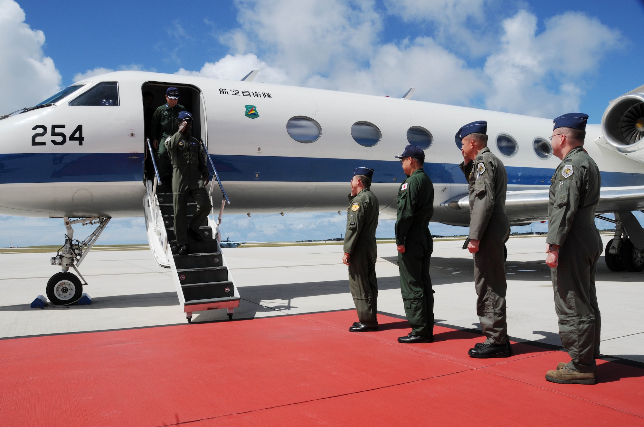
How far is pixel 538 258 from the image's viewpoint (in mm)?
16516

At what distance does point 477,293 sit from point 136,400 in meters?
2.84

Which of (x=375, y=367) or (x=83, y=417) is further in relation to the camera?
(x=375, y=367)

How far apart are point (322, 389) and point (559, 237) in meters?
2.01

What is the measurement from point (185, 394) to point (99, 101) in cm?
567

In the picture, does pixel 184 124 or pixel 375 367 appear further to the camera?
pixel 184 124

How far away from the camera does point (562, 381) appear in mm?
3279

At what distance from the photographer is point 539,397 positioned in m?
3.03

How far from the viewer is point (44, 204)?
7.02 metres

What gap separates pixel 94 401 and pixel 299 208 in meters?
6.39

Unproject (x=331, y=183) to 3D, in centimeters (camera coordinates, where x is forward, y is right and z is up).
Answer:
(890, 19, 59)

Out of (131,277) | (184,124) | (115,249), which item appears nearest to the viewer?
(184,124)

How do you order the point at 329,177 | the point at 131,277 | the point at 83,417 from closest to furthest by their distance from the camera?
the point at 83,417 → the point at 329,177 → the point at 131,277

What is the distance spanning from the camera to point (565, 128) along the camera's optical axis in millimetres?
3578

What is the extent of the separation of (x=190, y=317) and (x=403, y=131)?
586 cm

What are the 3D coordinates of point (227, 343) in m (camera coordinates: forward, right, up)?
(4.67, -0.96, -1.32)

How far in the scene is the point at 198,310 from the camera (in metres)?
5.86

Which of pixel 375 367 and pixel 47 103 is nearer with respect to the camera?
pixel 375 367

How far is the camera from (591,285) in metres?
3.49

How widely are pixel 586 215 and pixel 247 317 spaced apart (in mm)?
4216

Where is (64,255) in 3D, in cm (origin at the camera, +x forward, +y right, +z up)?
(721, -404, -66)

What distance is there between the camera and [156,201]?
680cm

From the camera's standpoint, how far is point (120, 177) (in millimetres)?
7258
